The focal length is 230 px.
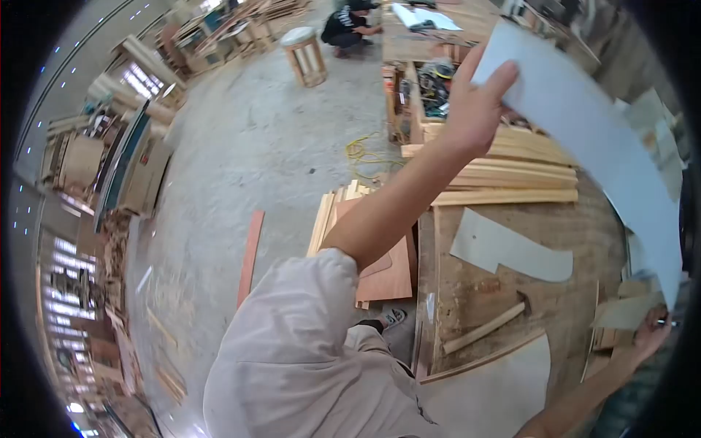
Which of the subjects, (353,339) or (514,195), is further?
(514,195)

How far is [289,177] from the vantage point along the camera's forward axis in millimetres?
1612

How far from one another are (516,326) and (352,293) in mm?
657

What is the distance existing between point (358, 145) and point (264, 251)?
1.017 metres

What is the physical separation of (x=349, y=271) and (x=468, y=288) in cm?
51.7

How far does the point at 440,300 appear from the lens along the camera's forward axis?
622mm

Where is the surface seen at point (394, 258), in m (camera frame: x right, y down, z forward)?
(0.215, 0.198, 1.158)

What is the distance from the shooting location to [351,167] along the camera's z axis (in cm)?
159.4

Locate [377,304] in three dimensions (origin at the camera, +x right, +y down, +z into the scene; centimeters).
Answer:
(13.7, 49.7, 125.2)

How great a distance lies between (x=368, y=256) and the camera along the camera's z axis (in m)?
0.309

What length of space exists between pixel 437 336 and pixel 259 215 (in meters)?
1.407

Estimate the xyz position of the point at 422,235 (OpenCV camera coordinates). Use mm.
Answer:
(351, 77, 1104)

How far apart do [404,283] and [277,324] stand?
1.015m

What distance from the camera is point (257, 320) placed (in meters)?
0.184

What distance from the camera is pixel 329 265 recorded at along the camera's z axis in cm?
27.7

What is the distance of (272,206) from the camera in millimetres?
1582

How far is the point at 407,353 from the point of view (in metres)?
1.204

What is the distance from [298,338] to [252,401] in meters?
0.076

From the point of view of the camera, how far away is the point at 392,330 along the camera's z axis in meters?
1.220
